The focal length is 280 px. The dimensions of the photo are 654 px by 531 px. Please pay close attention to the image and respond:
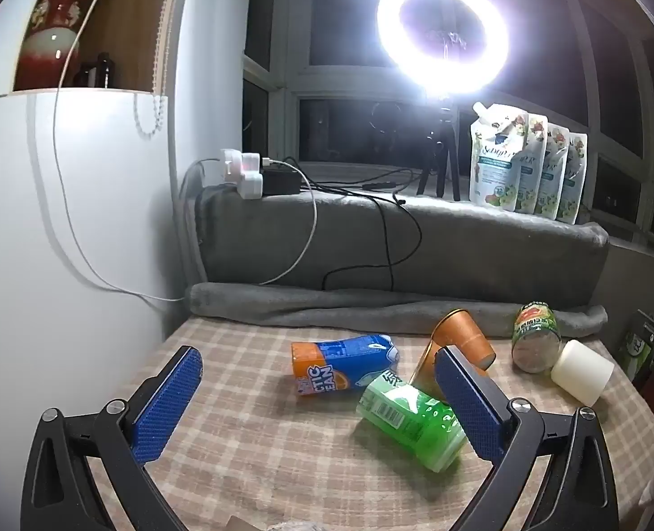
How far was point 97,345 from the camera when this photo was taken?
0.271 metres

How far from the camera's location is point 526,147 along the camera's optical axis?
429 millimetres

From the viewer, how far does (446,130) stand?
0.422 meters

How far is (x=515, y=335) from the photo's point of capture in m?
0.331

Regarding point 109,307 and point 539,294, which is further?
point 539,294

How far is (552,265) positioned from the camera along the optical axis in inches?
15.11

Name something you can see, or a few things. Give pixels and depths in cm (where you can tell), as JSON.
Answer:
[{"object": "grey blanket roll", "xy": [369, 306], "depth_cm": 43.0}, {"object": "green printed cup", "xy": [535, 335], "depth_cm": 29.8}, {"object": "checked tablecloth", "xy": [279, 463], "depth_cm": 21.6}, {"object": "blue-orange cup", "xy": [342, 362], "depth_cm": 28.8}, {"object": "white cup", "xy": [582, 373]}, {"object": "power strip", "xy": [253, 174], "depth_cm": 39.7}]

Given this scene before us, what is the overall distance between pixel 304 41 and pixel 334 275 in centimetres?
103.9

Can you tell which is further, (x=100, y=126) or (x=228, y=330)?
(x=228, y=330)

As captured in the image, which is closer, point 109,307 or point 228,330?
point 109,307

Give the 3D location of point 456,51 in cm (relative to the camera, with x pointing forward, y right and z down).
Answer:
(36.3, 25.1, -40.6)

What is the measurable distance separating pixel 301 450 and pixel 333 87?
1160 mm

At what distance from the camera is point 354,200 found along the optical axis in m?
0.406

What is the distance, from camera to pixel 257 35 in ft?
2.509

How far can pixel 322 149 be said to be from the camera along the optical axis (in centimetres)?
112.2

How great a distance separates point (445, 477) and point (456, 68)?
0.611m

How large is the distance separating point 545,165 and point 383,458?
24.36 inches

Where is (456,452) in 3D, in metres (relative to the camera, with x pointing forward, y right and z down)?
(0.184, 0.116, 0.164)
